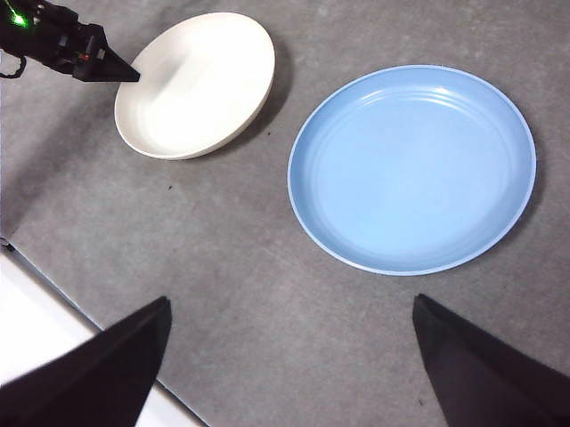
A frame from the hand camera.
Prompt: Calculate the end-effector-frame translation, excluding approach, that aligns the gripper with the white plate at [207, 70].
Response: Left: 10.1 centimeters; up: 5.6 centimeters

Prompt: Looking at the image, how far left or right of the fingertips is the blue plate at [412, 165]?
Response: Right: 10.7 centimeters

